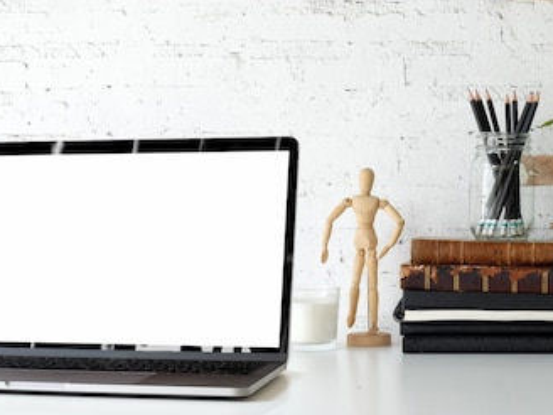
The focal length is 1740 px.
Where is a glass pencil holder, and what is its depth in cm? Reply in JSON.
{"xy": [501, 188], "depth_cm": 181.0}
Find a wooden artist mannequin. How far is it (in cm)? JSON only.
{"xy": [365, 255], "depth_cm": 183.0}
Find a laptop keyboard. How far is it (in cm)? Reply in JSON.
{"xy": [107, 365], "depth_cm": 165.2}
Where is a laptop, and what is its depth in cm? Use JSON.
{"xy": [120, 269], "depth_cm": 170.3}
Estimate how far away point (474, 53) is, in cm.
189.8
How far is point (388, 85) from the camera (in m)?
1.899
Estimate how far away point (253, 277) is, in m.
1.672
